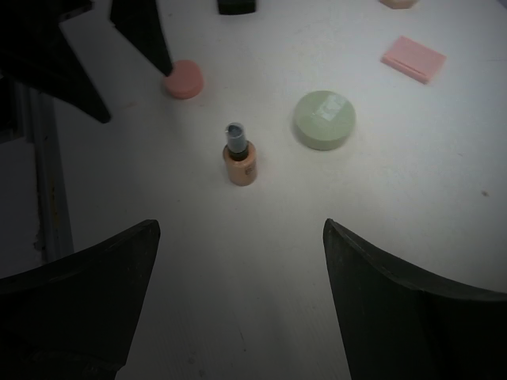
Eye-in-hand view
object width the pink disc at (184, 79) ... 5.6 cm
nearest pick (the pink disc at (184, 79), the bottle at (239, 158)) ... the bottle
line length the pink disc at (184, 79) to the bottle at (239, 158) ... 17.8 cm
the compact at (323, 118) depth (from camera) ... 38.3 cm
